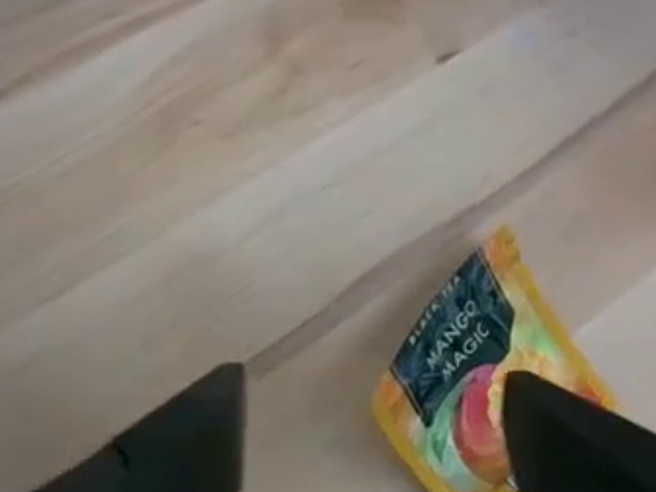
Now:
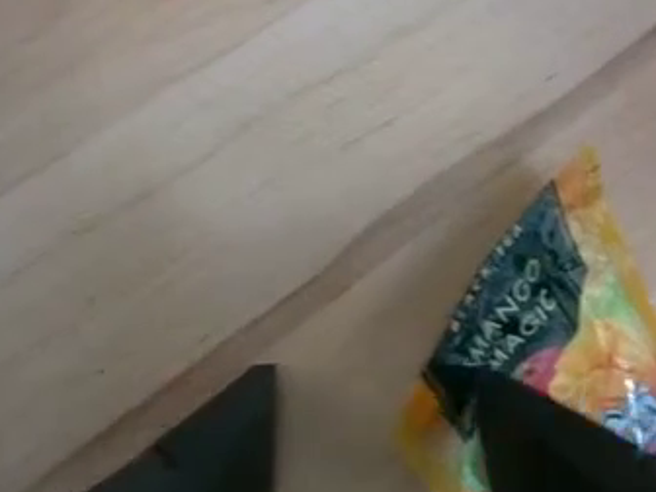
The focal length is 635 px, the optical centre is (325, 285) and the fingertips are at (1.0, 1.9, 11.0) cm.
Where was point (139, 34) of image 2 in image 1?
[209, 161]
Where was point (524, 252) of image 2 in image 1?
[463, 295]
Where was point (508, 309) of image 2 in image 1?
[453, 333]
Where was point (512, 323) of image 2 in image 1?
[456, 343]
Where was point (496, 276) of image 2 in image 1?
[443, 310]
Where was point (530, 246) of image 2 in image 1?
[467, 291]
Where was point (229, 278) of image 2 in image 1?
[261, 312]
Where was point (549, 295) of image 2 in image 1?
[484, 326]
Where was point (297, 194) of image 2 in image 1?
[306, 259]
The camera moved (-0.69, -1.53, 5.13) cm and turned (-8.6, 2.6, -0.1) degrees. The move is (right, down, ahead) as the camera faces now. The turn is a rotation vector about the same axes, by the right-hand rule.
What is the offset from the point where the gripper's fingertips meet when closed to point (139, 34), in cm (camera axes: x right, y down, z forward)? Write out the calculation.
Match in image 1: (209, 161)
Lens distortion: small
Without the rotation = (209, 161) rotated by (8.6, -2.6, 0.1) degrees = (174, 56)
Disparity in x = 174 - 139 = 35 px
Pixels from centre = 174 - 325 = -151 px
Depth = (focal length * move right - pixels from centre * move ahead) / disparity = (635 * (-0.69) - (-151) * 5.13) / 35 = (-438.15 - (-774.63)) / 35 = 336.48 / 35 = 9.6 cm
Right of the camera = (x - centre x) * depth / focal length = (139 - 325) * 9.6 / 635 = -2.8 cm
Down from the camera = (y - centre y) * depth / focal length = (34 - 285) * 9.6 / 635 = -3.8 cm
From the fingertips = (right, down, depth) - fingertips = (-2.8, -3.8, 9.6) - (1.0, 1.9, 11.0) = (-3.8, -5.7, -1.4) cm
Between the fingers? no
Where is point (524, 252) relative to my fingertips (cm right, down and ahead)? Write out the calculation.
Match in image 1: (463, 295)
Lens distortion: small
Without the rotation = (463, 295) rotated by (8.6, -2.6, 0.1) degrees = (434, 200)
Disparity in x = 434 - 524 = -90 px
Pixels from centre = 434 - 325 = 109 px
Depth = (focal length * move right - pixels from centre * move ahead) / disparity = (635 * (-0.69) - 109 * 5.13) / (-90) = (-438.15 - 559.17) / (-90) = -997.32 / (-90) = 11.1 cm
Right of the camera = (x - centre x) * depth / focal length = (524 - 325) * 11.1 / 635 = 3.5 cm
Down from the camera = (y - centre y) * depth / focal length = (252 - 285) * 11.1 / 635 = -0.6 cm
From the fingertips = (right, down, depth) - fingertips = (3.5, -0.6, 11.1) - (1.0, 1.9, 11.0) = (2.5, -2.5, 0.1) cm
Between the fingers? no
